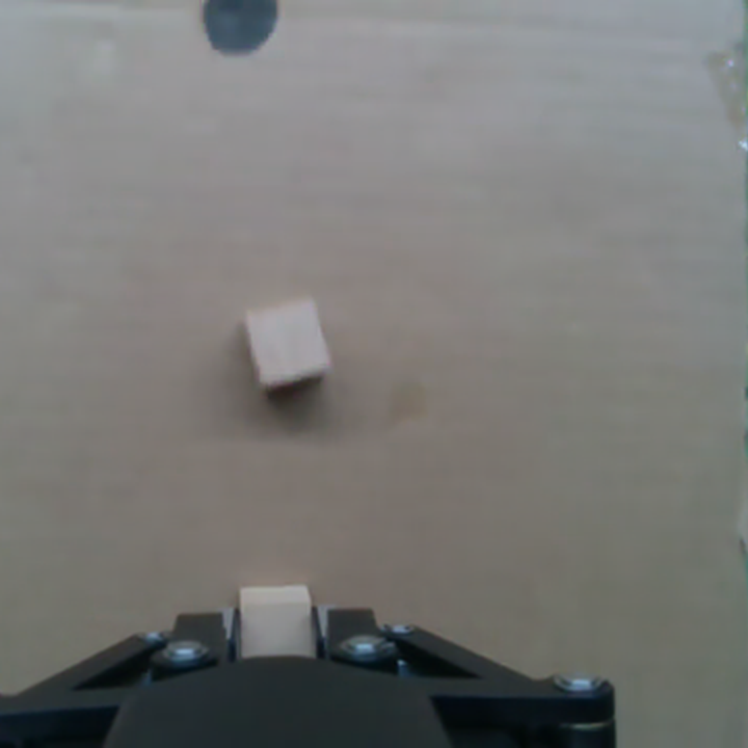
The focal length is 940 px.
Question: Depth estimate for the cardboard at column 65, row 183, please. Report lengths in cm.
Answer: ~27.1cm

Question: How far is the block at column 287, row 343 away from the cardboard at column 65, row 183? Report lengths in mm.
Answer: ~81mm

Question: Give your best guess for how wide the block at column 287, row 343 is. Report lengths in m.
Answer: ~0.020m

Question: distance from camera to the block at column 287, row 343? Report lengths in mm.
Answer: ~254mm

